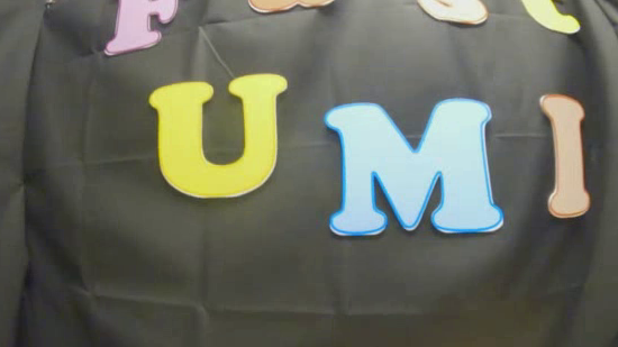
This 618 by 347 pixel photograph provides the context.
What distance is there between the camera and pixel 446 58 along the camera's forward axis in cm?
80.4

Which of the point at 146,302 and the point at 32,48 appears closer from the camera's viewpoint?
the point at 146,302

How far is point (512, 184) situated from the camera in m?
0.720

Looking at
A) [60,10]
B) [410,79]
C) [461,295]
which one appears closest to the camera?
[461,295]

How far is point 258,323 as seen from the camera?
74.7 centimetres

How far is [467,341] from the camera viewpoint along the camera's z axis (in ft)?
2.138

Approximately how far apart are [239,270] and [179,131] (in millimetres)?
418

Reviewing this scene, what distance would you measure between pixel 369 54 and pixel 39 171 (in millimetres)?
997

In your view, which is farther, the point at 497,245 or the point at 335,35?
the point at 335,35

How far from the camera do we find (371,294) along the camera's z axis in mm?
725

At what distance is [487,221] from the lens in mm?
711

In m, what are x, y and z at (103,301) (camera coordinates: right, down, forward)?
(-0.544, 0.380, 0.787)

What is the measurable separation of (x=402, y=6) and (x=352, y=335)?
3.072 feet

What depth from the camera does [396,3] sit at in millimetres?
857

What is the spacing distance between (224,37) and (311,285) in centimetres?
76.2

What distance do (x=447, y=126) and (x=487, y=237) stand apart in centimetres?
28.6

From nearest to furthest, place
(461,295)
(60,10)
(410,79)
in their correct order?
(461,295)
(410,79)
(60,10)

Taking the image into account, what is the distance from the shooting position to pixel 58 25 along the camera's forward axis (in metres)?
0.983

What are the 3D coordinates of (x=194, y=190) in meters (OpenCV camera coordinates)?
(-0.271, 0.042, 0.825)

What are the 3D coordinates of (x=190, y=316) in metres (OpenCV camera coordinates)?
(-0.280, 0.388, 0.765)

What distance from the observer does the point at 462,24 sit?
0.813 m

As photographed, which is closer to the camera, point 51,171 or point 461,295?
point 461,295

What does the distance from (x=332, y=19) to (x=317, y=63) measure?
16.1 centimetres
